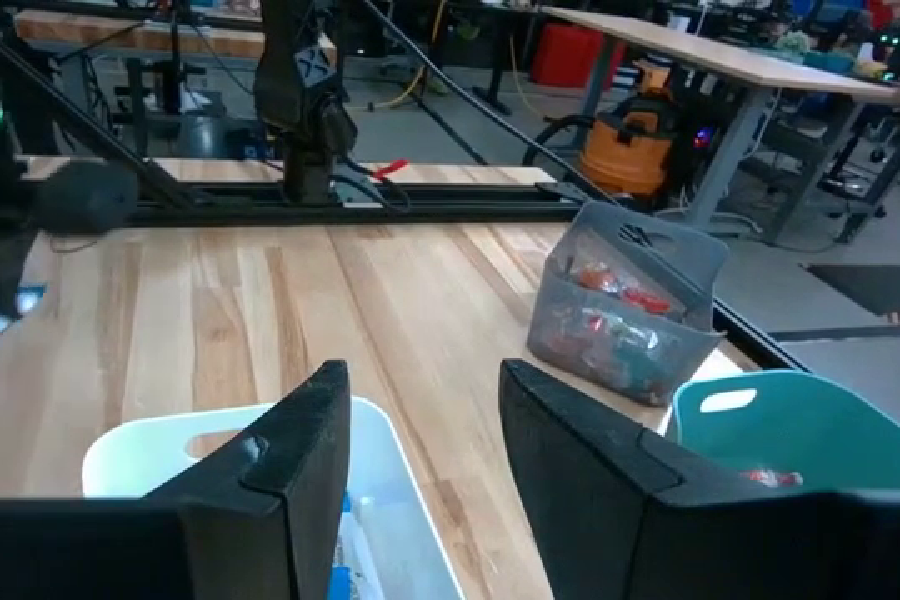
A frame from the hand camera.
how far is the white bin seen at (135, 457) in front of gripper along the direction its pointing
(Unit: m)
0.110 m.
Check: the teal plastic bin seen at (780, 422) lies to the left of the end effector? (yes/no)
No.
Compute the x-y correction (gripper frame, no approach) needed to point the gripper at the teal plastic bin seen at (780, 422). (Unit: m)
0.254 m right / 0.152 m down.
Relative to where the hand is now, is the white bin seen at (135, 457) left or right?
Left.
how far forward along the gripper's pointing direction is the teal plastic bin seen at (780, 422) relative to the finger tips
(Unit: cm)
21.2 cm.
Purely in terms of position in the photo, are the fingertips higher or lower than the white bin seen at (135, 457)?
Higher.
